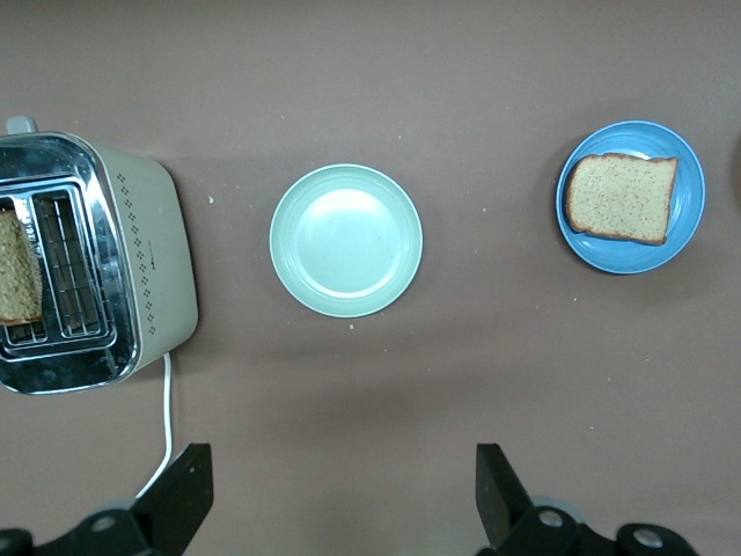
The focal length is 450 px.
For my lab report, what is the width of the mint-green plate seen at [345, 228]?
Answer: roughly 199 mm
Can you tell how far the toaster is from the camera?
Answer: roughly 420 mm
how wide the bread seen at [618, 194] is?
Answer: roughly 139 mm
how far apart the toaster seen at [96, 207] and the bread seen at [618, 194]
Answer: roughly 609 mm
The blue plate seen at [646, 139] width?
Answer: roughly 199 mm
